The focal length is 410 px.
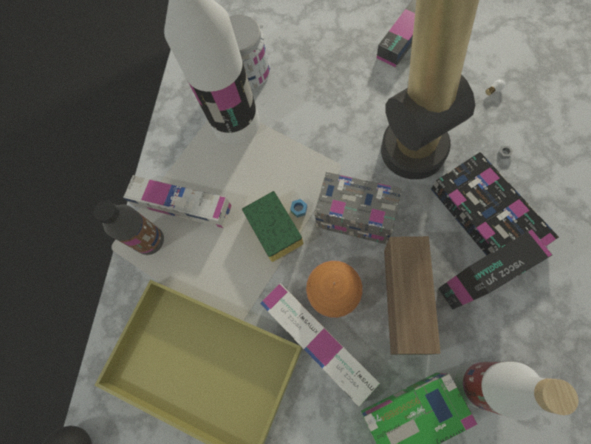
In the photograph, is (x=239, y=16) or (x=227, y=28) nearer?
(x=227, y=28)

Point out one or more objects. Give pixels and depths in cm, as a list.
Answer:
- block (411, 297): 56.2 cm
- bulb (496, 87): 72.2 cm
- nut (298, 203): 69.2 cm
- box (495, 269): 48.4 cm

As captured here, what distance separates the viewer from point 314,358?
58.2cm

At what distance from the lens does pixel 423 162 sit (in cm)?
66.7

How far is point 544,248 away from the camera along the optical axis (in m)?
0.487

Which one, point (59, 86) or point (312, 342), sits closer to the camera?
point (312, 342)

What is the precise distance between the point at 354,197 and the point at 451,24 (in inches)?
10.22

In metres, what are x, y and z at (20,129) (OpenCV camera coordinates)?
(-1.034, -0.345, 1.551)

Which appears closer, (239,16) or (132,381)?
(132,381)

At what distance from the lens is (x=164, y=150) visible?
29.83 inches

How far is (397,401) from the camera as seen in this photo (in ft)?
1.713

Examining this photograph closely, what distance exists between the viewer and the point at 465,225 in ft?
2.135

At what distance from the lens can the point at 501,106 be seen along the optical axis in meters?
0.726

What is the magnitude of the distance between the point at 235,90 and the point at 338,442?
53.0 centimetres

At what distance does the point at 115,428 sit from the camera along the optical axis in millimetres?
611

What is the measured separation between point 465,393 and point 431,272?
163mm

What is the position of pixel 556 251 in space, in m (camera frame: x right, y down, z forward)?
(0.404, 0.045, 0.638)

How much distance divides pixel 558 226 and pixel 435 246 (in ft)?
0.635
